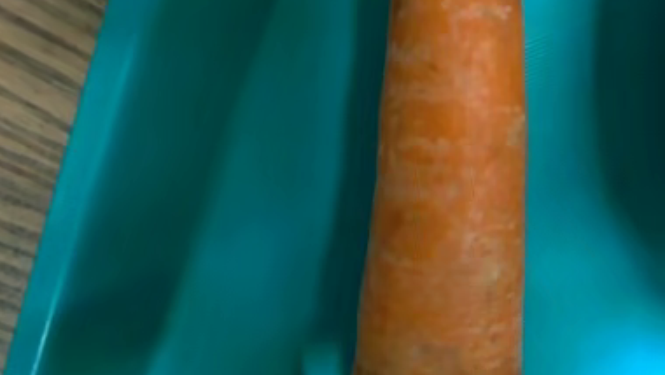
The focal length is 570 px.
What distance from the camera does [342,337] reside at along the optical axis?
3.81 inches

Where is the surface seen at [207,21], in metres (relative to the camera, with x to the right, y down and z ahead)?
(-0.016, -0.022, 0.081)

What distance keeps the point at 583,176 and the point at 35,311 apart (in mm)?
83

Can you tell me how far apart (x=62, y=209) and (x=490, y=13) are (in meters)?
0.061

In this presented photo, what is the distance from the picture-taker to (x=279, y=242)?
9.4 centimetres

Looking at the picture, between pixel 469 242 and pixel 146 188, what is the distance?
0.046 meters

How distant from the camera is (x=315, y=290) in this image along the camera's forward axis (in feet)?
0.312

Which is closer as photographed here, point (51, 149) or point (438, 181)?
point (438, 181)

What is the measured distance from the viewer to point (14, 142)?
0.095 metres

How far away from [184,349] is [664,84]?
0.294 feet

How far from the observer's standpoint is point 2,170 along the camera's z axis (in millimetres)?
96

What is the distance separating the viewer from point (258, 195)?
92 mm

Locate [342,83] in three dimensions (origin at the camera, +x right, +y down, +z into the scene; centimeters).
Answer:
(0.2, -1.5, 8.7)

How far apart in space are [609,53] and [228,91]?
0.190 feet

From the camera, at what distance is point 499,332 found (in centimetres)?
7.5

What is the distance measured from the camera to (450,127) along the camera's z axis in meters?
0.074

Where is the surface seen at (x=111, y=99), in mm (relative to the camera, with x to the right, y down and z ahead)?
(-27, -11, 76)

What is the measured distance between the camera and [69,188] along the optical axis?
0.256ft

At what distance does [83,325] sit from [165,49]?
41mm

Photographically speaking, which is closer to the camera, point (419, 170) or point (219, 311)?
point (419, 170)
